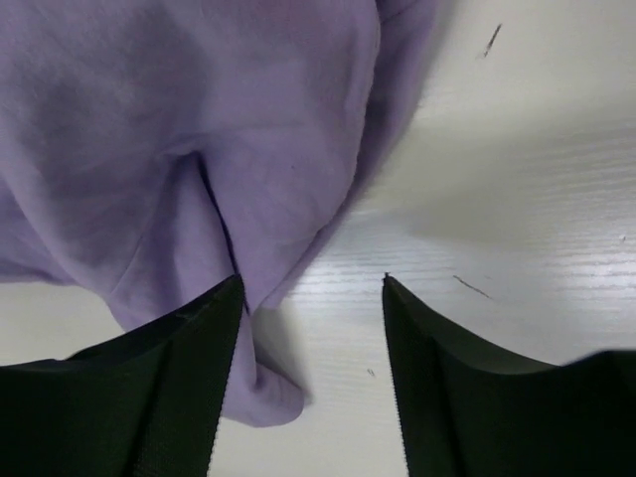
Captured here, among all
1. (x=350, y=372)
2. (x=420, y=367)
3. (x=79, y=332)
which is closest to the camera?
(x=420, y=367)

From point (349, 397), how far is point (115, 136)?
16.8 centimetres

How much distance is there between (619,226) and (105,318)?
0.942ft

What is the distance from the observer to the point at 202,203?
0.184m

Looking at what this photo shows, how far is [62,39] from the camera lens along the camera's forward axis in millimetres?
90

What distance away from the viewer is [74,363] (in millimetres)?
69

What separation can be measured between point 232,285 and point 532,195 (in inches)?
4.54

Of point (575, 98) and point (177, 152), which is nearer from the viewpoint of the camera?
point (575, 98)

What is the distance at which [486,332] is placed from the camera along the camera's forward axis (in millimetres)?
171

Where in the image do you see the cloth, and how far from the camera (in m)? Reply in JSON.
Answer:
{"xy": [179, 129], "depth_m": 0.146}

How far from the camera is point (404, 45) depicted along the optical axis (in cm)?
12.8

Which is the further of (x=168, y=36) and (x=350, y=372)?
(x=350, y=372)

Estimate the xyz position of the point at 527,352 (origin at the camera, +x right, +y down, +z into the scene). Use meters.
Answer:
(0.087, 0.051, 0.168)

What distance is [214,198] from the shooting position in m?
0.187

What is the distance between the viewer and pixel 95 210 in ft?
0.495

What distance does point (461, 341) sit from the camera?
0.285 ft

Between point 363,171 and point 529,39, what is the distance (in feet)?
0.241

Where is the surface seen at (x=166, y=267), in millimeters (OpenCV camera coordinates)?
(-81, 16, 197)
